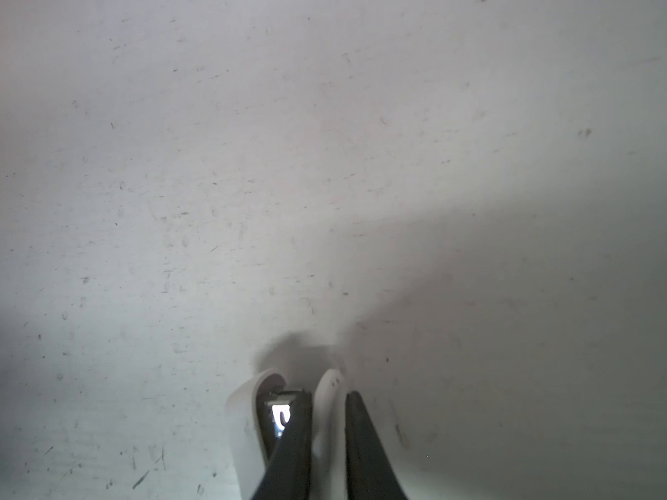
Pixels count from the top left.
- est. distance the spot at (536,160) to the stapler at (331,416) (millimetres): 110
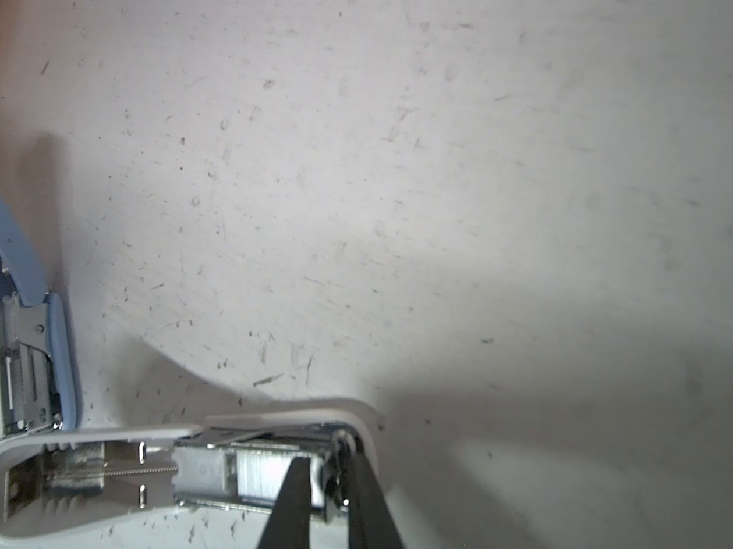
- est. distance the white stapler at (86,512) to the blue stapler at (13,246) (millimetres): 99
